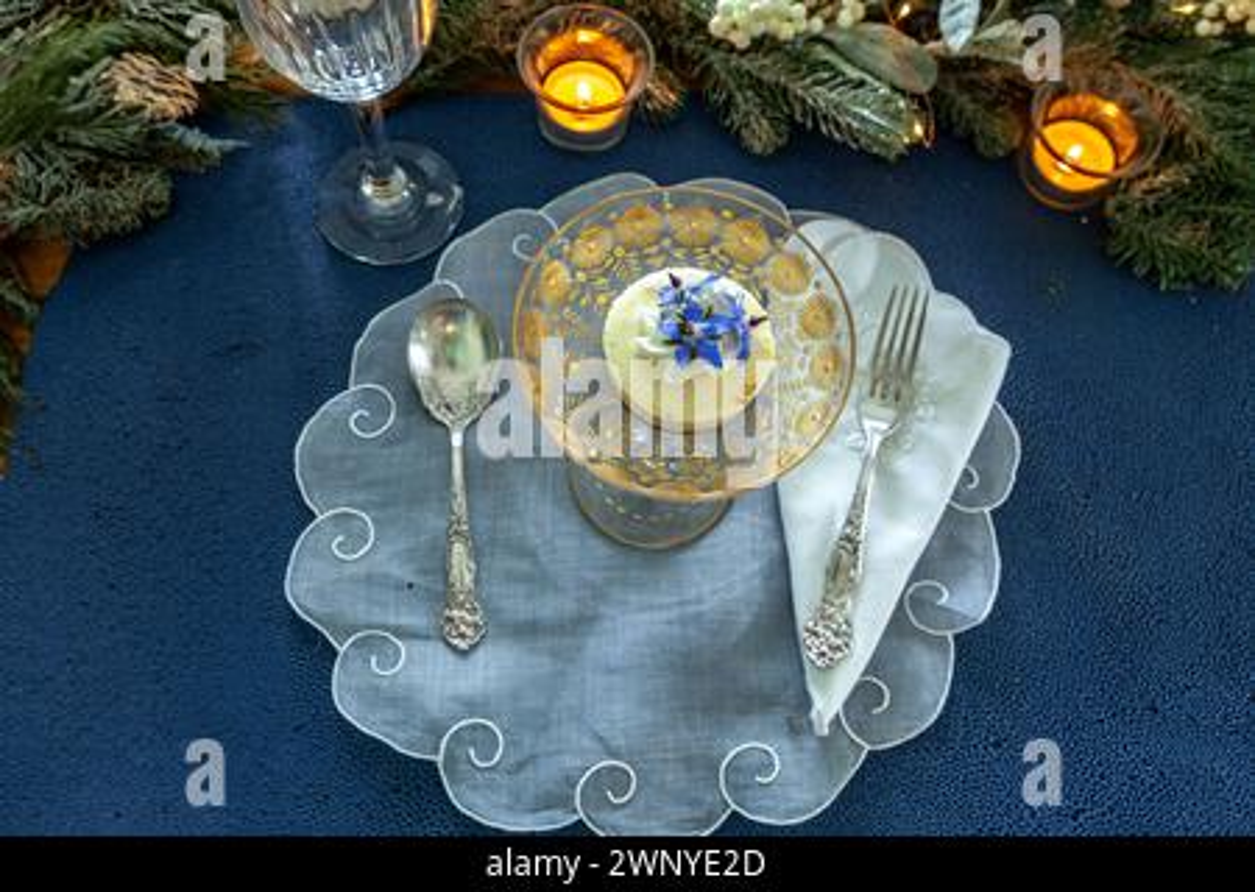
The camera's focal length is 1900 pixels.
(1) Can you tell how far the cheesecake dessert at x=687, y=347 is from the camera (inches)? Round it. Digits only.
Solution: 34
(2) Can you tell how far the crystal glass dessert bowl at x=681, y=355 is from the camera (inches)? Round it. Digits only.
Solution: 34
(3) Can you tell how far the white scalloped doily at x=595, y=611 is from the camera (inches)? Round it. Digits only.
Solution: 34
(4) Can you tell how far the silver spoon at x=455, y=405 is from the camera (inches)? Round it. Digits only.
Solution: 35
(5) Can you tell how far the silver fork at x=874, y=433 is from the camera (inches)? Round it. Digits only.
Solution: 35
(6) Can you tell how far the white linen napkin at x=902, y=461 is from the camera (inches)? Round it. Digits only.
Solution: 35
